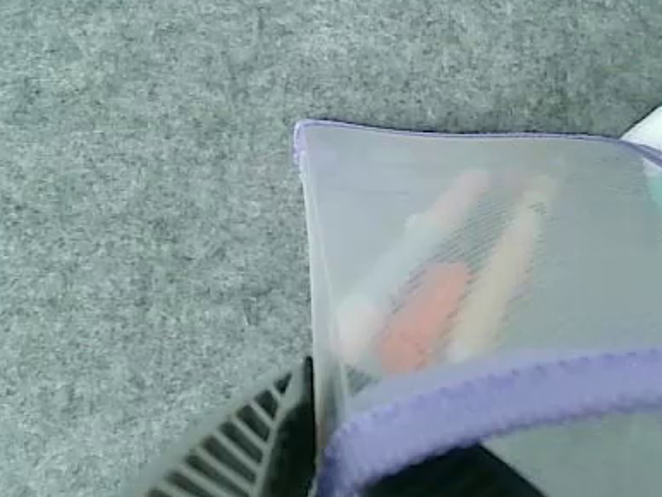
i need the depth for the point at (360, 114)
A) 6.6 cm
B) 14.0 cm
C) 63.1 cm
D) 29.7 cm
D
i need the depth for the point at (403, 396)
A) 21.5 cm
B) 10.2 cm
B
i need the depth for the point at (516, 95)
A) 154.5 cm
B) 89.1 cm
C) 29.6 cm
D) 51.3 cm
C
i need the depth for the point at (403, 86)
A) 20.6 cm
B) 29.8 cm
B
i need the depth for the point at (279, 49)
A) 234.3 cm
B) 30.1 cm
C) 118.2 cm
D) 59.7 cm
B
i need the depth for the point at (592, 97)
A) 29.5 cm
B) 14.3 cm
A
